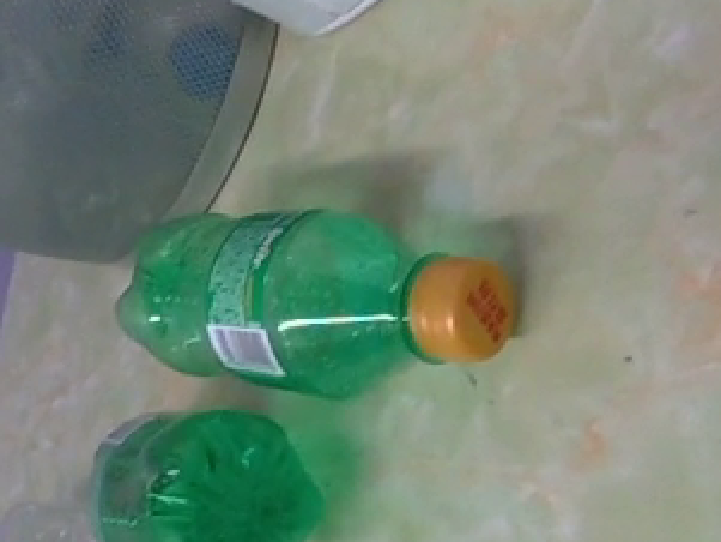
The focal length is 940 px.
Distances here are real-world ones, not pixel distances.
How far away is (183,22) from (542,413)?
0.245 meters

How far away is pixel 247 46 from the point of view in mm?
430

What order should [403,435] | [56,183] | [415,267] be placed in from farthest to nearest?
[56,183] > [403,435] > [415,267]

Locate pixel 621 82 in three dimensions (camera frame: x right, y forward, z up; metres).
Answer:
(0.076, 0.266, 0.054)

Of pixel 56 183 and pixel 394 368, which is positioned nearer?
pixel 394 368

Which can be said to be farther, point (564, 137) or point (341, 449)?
point (341, 449)

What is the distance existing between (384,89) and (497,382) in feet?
0.443

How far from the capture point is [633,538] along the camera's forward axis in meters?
0.233

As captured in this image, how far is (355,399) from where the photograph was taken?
1.095 feet

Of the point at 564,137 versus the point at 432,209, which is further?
the point at 432,209

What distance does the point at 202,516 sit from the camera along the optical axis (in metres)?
0.290

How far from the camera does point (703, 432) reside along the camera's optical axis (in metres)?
0.224

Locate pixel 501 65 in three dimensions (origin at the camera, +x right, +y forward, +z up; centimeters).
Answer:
(4.7, 30.9, 6.9)

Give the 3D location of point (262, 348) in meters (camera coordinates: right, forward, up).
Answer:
(-0.030, 0.293, -0.024)

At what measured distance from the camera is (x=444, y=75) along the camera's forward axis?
0.332m

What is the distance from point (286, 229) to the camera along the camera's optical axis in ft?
0.972

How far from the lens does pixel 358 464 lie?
0.325 meters

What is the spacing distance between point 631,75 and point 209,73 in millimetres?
218

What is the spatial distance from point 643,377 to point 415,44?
167mm

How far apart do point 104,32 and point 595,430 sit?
262 millimetres

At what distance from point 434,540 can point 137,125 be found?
22.7cm

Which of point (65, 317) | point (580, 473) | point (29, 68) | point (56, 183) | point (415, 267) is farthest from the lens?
point (65, 317)

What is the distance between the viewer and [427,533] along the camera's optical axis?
29.1cm
